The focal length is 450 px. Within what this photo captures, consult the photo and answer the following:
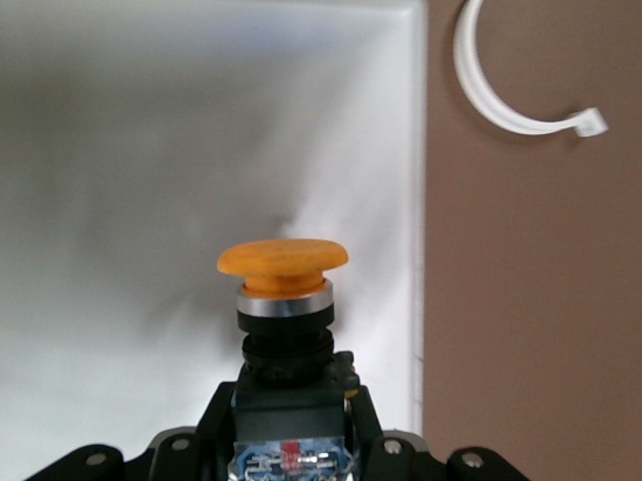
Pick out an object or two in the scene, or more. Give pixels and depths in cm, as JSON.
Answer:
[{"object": "white drawer floor", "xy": [104, 140], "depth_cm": 18.2}]

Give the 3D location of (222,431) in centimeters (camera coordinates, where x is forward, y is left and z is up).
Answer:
(13.1, 2.9, -5.6)

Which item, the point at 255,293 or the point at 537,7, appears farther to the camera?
the point at 537,7

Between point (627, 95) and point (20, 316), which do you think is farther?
point (627, 95)

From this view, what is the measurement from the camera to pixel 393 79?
0.197 metres

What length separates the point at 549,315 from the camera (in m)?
0.444

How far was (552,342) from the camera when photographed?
1.466 feet

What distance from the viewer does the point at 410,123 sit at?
201mm

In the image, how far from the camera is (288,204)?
0.641 feet

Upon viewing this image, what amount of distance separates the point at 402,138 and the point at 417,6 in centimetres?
5.7

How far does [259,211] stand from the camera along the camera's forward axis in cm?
19.3

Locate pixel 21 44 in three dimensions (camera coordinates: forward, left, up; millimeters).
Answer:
(171, 113, 74)

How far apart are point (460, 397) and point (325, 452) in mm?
344

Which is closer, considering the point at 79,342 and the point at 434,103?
the point at 79,342

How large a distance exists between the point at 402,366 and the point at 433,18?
0.337 meters

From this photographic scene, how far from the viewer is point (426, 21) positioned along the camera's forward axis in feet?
1.343

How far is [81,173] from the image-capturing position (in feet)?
0.596

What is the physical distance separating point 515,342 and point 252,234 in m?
0.348
